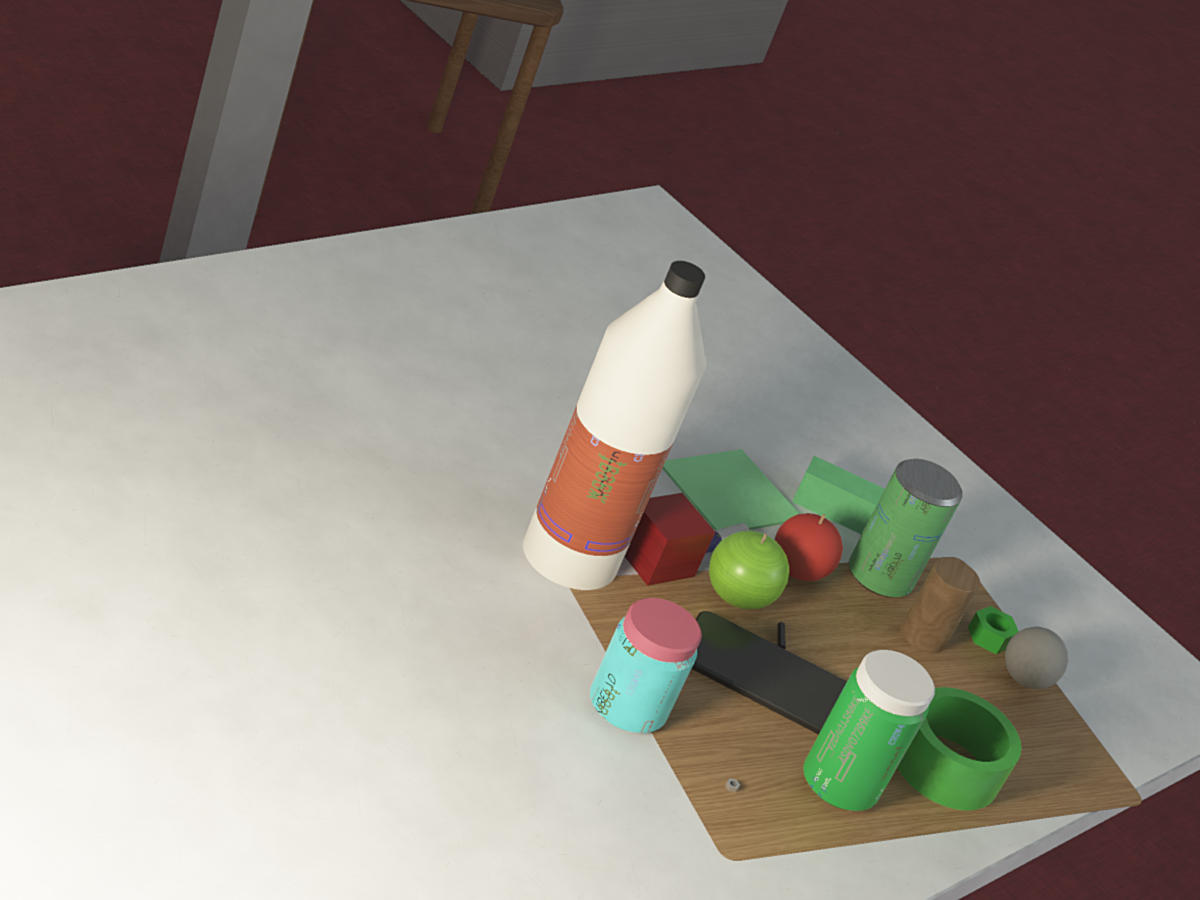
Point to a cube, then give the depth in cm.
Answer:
[669,540], 188.0 cm

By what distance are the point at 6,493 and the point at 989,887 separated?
155.9cm

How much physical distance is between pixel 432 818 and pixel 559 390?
1.996 feet

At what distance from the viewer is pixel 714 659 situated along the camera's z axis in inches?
72.66

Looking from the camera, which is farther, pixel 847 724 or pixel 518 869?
pixel 847 724

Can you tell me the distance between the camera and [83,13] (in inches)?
151.94

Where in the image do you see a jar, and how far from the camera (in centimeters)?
(869, 730), 170.4 centimeters

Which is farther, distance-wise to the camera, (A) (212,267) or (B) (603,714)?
(A) (212,267)

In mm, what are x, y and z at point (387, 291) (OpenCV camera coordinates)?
(-212, -158, 2148)

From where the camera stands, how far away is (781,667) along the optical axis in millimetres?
1866

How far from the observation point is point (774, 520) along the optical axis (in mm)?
2046

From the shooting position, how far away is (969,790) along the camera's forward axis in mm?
1793

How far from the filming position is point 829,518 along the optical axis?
208.2 centimetres

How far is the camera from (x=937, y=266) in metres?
4.155

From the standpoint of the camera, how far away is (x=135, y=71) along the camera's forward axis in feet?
12.327

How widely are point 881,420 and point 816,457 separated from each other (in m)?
0.191

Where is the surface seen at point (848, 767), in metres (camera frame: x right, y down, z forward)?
(0.200, 0.255, 1.729)

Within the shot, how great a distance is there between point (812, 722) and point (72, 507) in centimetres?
64.1

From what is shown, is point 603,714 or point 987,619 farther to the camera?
point 987,619
